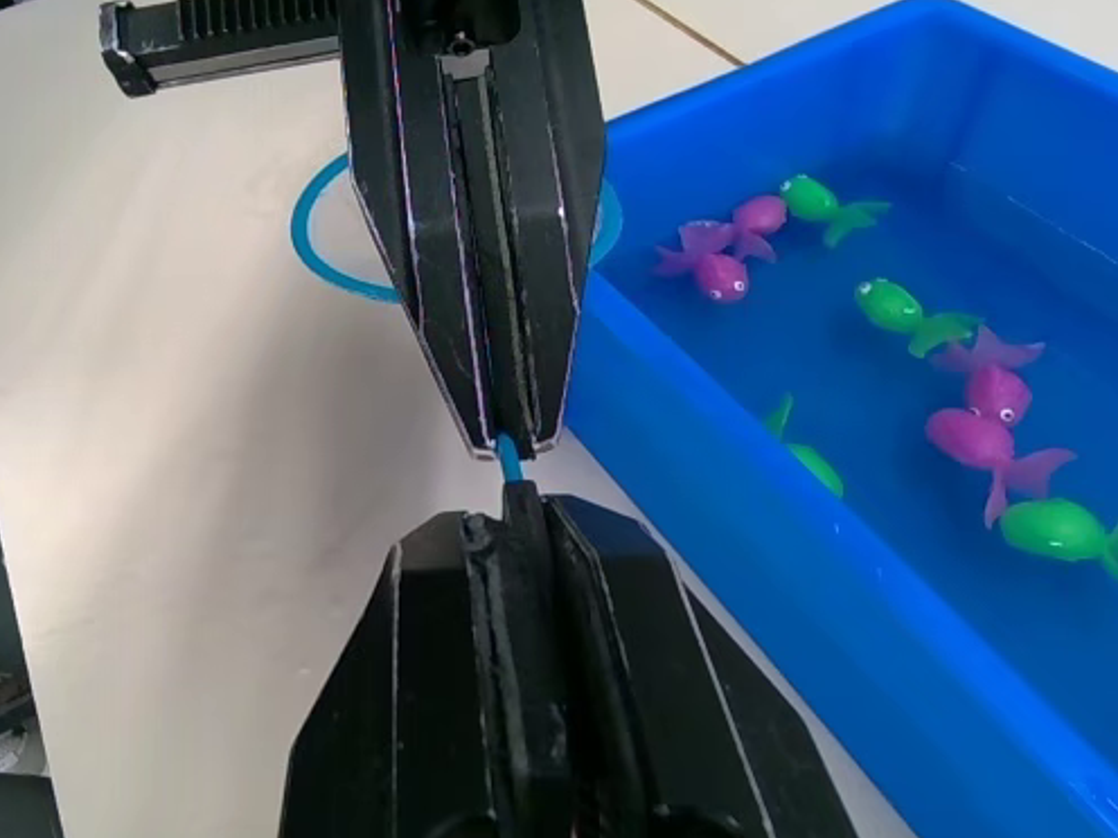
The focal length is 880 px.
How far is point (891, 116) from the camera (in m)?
0.325
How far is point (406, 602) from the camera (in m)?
0.072
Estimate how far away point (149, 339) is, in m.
0.359
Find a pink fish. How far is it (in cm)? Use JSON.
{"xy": [758, 219], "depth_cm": 30.6}
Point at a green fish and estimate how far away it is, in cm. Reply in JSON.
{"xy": [1065, 530], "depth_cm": 22.1}
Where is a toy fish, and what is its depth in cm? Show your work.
Pixel: (889, 305)
Opposite edges: (857, 299), (955, 340)
Span in the image = √((955 - 857)² + (340 - 299)²) = 106 px
Actual span ≈ 3.2 cm
Distance from the camera = focal length · actual span / span in the image = 880 · 3.2 / 106 = 26.6 cm
